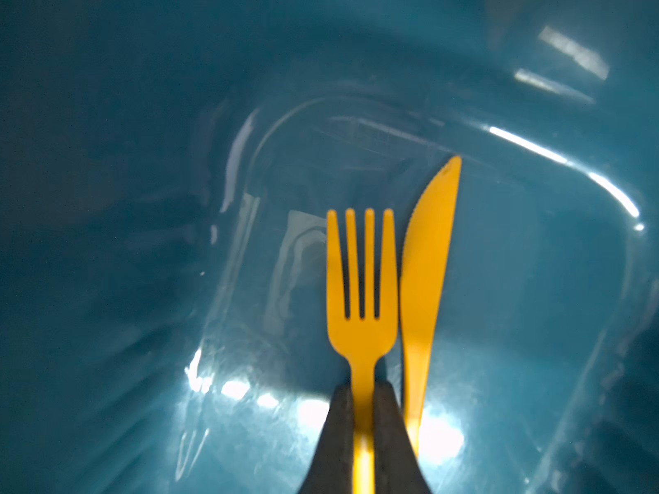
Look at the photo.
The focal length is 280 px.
Point to a fork. (362,339)
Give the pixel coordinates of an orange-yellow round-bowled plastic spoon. I can't tell, because I don't see any orange-yellow round-bowled plastic spoon.
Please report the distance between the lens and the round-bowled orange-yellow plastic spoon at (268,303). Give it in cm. I'd need a view that shows the round-bowled orange-yellow plastic spoon, and this one doesn't.
How far are the spot at (533,85) and the spot at (448,465) from each other? Give it in cm. 11.6 cm.
Locate the knife with one point. (425,282)
Judging from the image, how far is the spot at (499,339) from the dark blue tub at (127,214)? Give it in cm. 10.8 cm.
